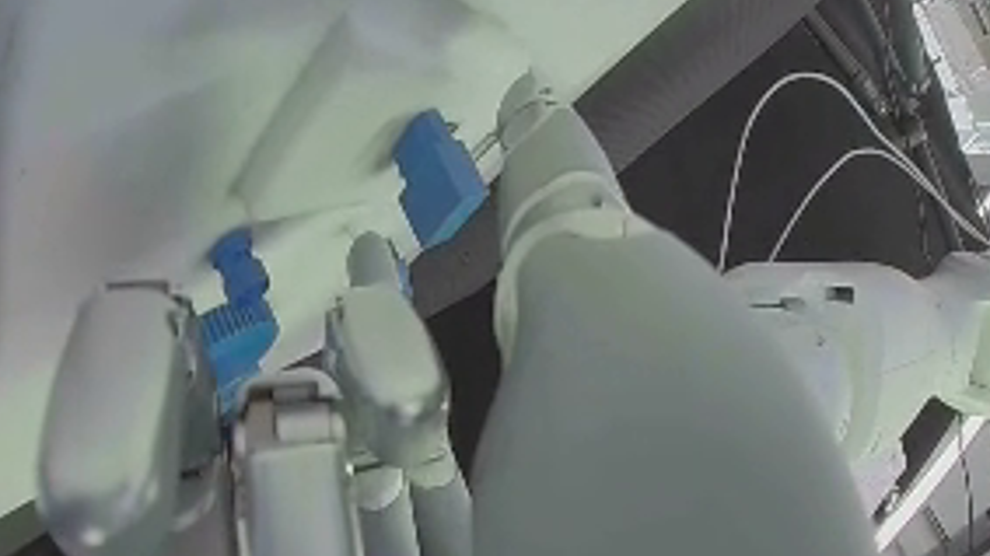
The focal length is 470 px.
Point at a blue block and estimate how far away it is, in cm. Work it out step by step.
Pixel: (439, 180)
Edges: (405, 190), (471, 157)
Span in the image = √((471 - 405)² + (190 - 157)²) = 74 px
Physical span ≈ 2.1 cm
Depth = focal length × physical span / span in the image = 470 × 2.1 / 74 = 13.3 cm
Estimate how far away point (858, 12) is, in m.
0.528
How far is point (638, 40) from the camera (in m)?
0.208
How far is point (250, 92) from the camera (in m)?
0.083
